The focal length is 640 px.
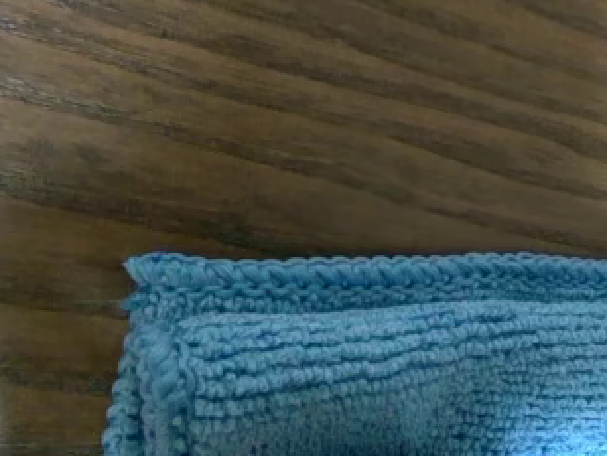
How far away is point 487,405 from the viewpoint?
89mm

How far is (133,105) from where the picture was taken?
8.5 centimetres

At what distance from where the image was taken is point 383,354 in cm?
8.5

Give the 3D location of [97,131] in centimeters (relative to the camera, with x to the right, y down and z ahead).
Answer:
(-2.5, -1.2, 8.4)

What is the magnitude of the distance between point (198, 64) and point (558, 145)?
0.182ft

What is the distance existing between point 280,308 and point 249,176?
18 mm

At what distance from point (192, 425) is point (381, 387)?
24mm

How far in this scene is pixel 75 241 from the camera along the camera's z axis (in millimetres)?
85

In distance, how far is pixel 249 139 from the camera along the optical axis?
8.8cm

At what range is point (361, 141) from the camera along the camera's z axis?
0.091m

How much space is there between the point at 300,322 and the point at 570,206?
4.9cm

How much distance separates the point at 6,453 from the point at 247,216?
4.3cm

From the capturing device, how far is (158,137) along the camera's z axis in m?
0.086

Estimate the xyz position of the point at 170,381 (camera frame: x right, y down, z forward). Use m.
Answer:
(-0.016, 0.019, 0.080)

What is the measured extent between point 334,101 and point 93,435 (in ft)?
0.180

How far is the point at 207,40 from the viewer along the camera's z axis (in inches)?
3.38

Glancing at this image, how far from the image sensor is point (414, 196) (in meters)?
0.094

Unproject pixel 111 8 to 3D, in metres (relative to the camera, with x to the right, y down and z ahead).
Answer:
(-0.022, -0.026, 0.083)
